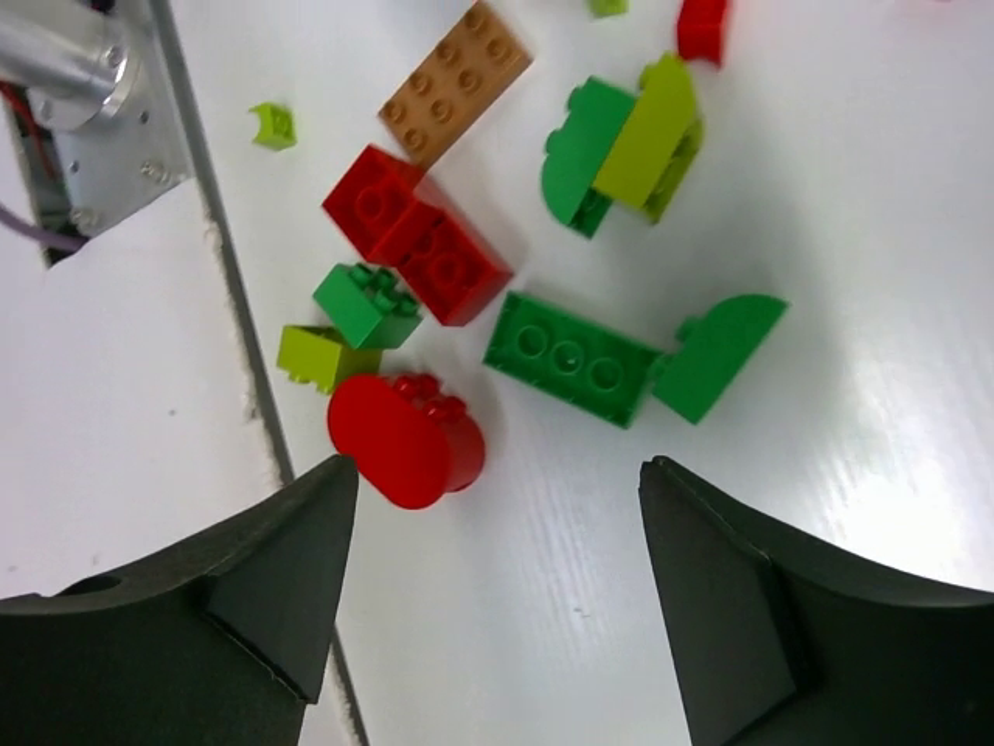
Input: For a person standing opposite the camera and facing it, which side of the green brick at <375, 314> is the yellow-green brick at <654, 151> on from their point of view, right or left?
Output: Left.
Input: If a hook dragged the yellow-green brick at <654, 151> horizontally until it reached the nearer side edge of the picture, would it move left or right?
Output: Right.
